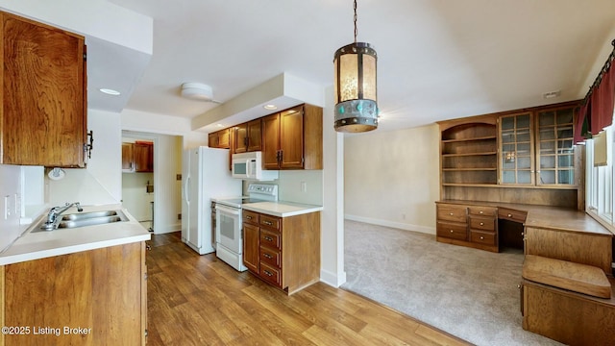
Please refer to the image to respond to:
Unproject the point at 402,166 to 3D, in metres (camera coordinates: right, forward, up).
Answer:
(2.19, 5.53, 0.14)

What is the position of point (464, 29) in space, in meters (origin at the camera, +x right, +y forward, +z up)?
(1.18, 1.80, 1.08)

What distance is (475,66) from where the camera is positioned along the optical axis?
2418mm

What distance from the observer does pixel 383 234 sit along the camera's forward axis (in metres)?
5.02

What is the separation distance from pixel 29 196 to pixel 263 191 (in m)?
2.53

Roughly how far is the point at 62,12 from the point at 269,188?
274cm

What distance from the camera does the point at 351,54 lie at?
1.05 meters

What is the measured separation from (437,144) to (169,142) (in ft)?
18.6

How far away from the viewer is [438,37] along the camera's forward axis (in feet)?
6.32

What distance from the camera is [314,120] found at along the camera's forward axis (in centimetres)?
297

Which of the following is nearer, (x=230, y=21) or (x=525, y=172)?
(x=230, y=21)

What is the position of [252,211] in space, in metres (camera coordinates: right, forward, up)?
(-0.70, 3.01, -0.49)

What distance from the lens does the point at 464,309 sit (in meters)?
2.30

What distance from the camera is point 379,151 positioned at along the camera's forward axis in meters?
5.95

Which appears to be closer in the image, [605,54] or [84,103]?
[84,103]

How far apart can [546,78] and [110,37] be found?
4107mm

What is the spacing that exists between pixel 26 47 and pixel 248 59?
144 centimetres

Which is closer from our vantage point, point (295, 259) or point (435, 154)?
point (295, 259)

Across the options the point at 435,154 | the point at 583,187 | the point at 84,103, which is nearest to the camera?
the point at 84,103

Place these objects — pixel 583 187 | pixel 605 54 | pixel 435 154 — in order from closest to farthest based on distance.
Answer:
pixel 605 54 < pixel 583 187 < pixel 435 154

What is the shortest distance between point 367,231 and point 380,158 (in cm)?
183

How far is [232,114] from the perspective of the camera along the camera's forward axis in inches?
138

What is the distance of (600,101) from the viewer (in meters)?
2.16
